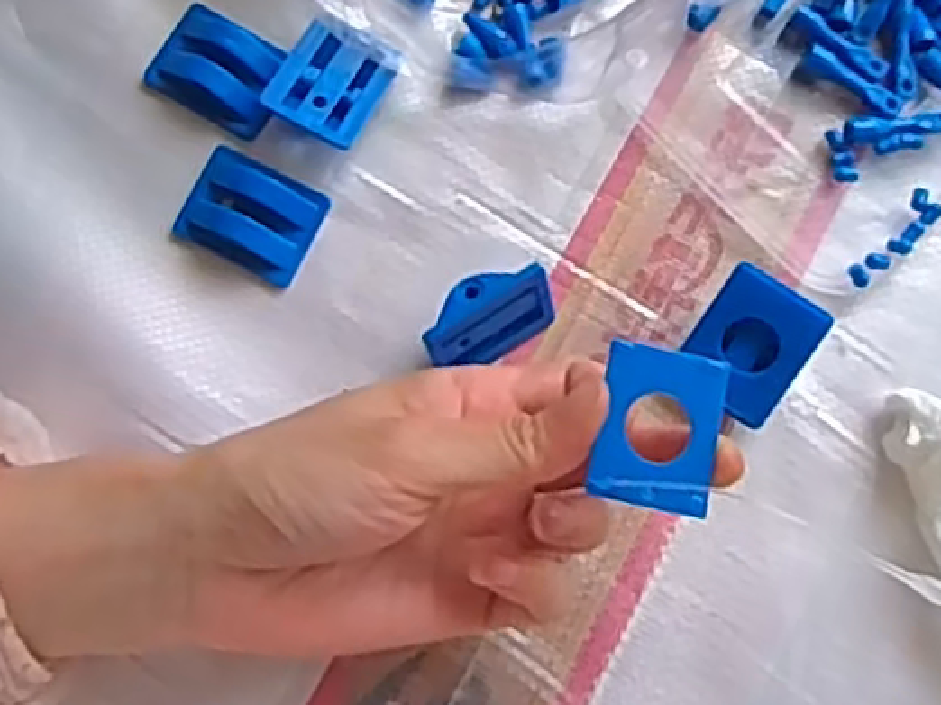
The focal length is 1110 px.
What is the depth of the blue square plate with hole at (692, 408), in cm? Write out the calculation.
Edges: (675, 350), (644, 509)
Real span ≈ 4.2 cm
Apparent span = √((675 - 644)² + (509 - 350)²) = 162 px
Depth = focal length × real span / apparent span = 1110 × 4.2 / 162 = 28.8 cm
